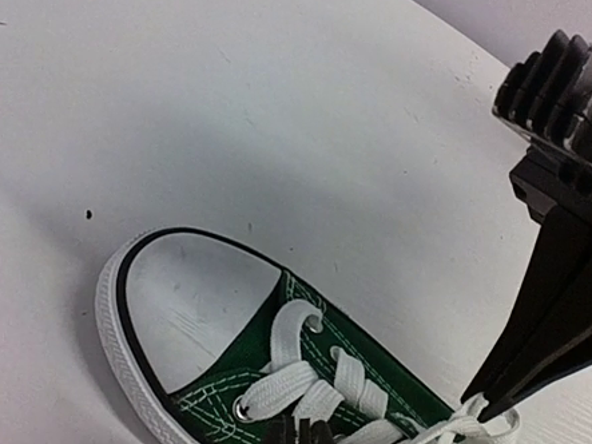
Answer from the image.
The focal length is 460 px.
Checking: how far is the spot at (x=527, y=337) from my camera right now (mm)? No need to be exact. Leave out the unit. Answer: 139
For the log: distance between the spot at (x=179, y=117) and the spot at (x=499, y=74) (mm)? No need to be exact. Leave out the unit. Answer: 444
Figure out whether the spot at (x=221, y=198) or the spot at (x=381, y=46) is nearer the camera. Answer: spot at (x=221, y=198)
